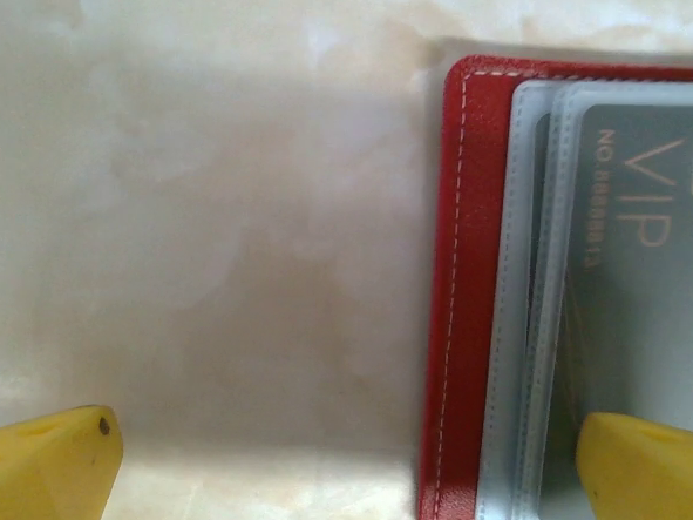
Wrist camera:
<question>Camera distance of the point at (264, 512)? Use cm. Tell me briefly.</question>
<answer>Its depth is about 10.3 cm.</answer>
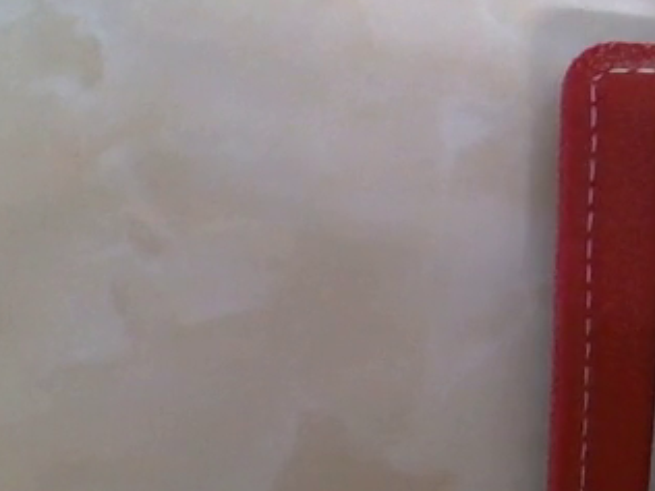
<question>Camera distance of the point at (90, 450)? Use cm. Tell me briefly.</question>
<answer>Its depth is about 10.4 cm.</answer>
